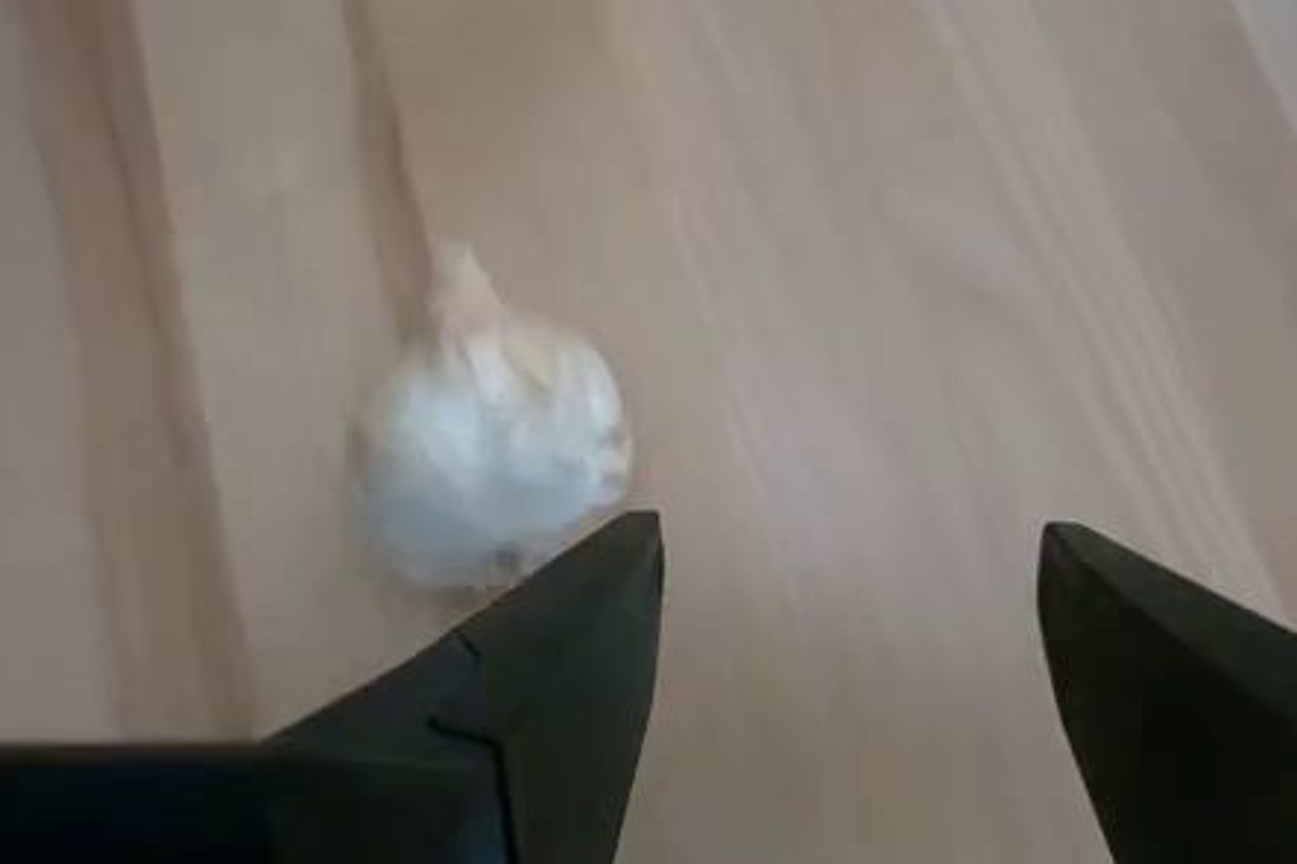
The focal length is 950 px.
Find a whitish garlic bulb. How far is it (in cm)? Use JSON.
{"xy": [496, 434], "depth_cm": 13.9}
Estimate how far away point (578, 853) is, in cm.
7.5
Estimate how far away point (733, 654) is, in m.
0.174
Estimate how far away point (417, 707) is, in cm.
6.2
